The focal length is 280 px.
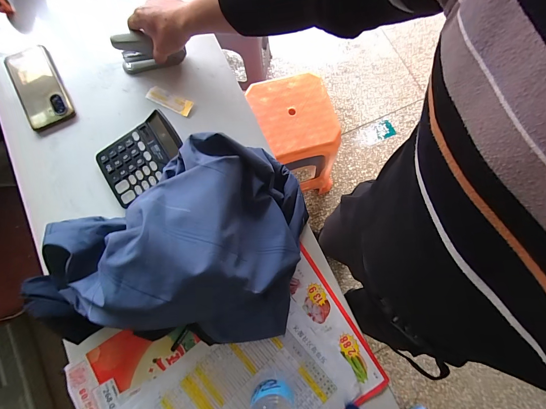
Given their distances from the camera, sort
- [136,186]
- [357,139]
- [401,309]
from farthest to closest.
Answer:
1. [357,139]
2. [136,186]
3. [401,309]

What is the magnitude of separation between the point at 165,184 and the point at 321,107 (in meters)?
0.713

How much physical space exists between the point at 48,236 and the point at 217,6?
0.370 m

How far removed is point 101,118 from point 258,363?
50.6 centimetres

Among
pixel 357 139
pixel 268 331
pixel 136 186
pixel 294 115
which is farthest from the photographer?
pixel 357 139

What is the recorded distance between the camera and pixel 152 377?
42.2cm

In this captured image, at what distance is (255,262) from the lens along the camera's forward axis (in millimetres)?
371

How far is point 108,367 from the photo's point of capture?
1.405 feet

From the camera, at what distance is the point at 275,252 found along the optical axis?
0.390m

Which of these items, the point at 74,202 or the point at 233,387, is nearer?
the point at 233,387

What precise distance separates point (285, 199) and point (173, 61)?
1.162 ft

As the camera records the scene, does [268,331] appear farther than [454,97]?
Yes

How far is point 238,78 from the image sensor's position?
1473mm

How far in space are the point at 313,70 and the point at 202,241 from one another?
142.3cm

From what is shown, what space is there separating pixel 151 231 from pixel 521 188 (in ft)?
1.042

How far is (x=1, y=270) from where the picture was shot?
32.19 inches

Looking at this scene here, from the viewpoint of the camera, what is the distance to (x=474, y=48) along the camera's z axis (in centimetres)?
17.3

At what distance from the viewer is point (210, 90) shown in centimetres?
52.6

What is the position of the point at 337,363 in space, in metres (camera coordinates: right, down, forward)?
(0.099, 0.244, 0.432)

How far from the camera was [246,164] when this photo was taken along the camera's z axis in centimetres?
40.6

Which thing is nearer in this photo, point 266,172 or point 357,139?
point 266,172

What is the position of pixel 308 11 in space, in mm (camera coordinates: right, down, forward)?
(44, -240, 349)

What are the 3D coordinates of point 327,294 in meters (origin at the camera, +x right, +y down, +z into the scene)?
(0.089, 0.145, 0.456)
